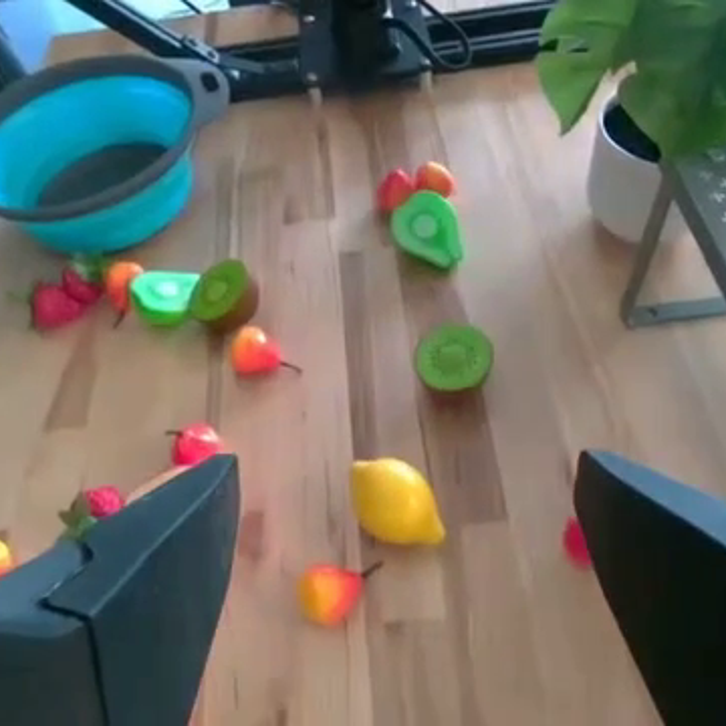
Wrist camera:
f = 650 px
TCP correction for the small orange-red fruit (cm): left: 3 / down: 18
fingers to the small orange-red fruit forward along the gripper's axis (cm): 18
the lemon vertical alignment error from the gripper's centerline, hand camera (cm): down: 14
TCP to the lemon along tool axis (cm): 21
